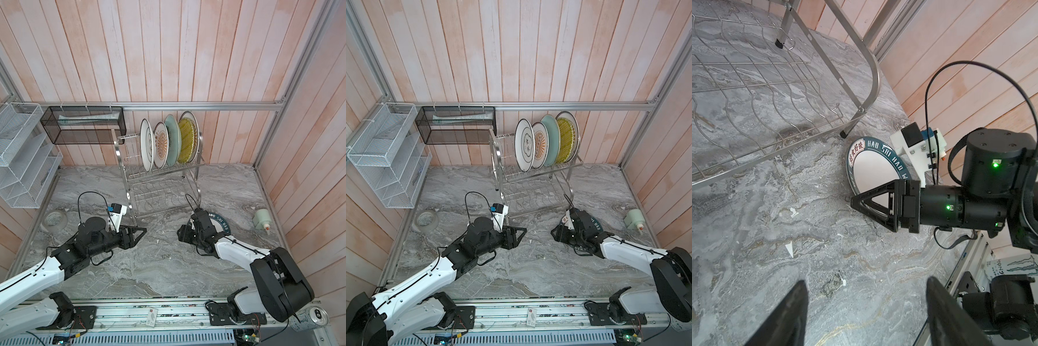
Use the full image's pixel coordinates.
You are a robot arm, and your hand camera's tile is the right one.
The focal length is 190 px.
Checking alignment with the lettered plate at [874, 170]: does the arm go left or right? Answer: I'm going with right.
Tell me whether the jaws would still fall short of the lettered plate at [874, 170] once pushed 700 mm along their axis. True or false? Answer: false
